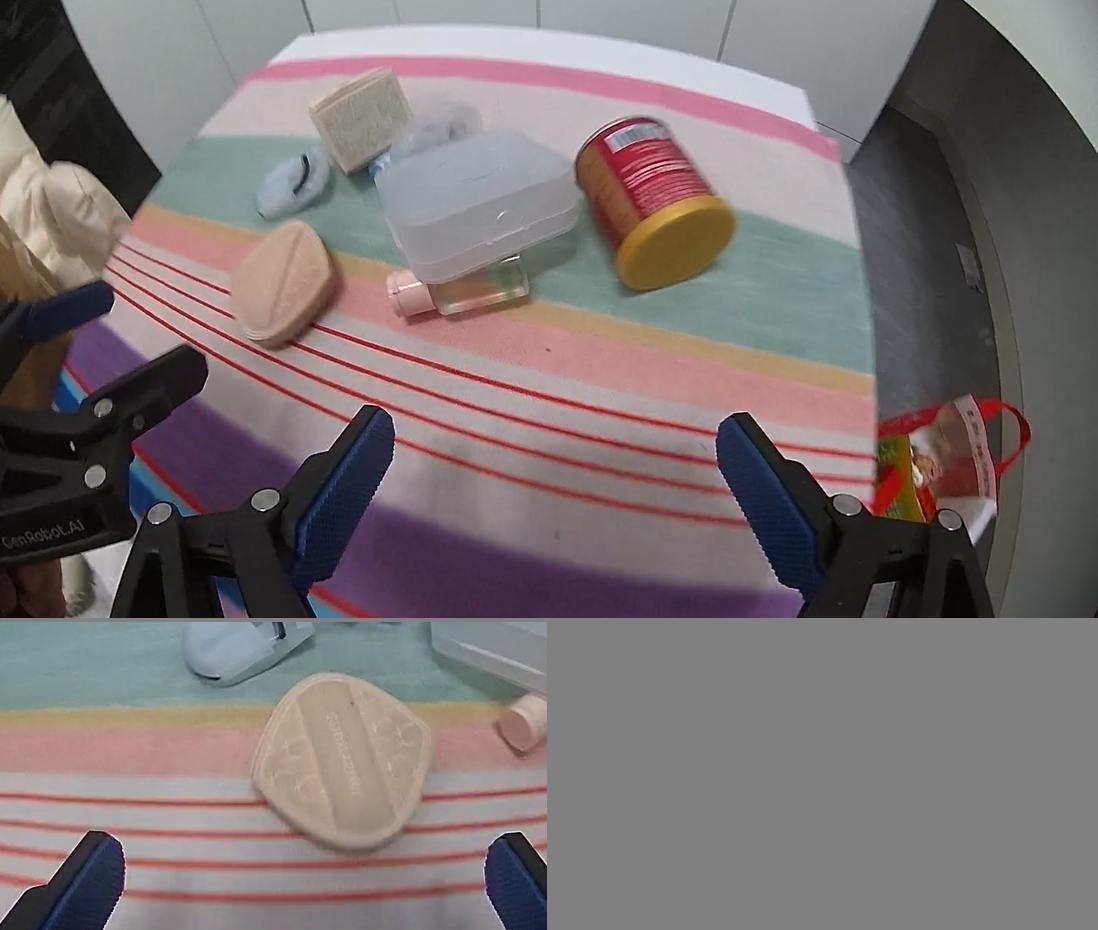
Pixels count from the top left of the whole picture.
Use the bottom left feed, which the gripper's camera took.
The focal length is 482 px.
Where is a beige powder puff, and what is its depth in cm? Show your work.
Position in the image: (343, 761)
Edges: (269, 718), (417, 805)
Size in pixels = sqrt((417 - 269)^2 + (805 - 718)^2) = 172 px
Real size: about 6.3 cm
Distance from the camera = focal length * real size / size in pixels = 482 * 6.3 / 172 = 17.7 cm
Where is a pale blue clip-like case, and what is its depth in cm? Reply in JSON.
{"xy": [241, 634], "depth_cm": 20.3}
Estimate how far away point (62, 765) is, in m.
0.186
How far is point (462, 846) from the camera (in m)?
0.170
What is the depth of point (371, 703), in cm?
18.2
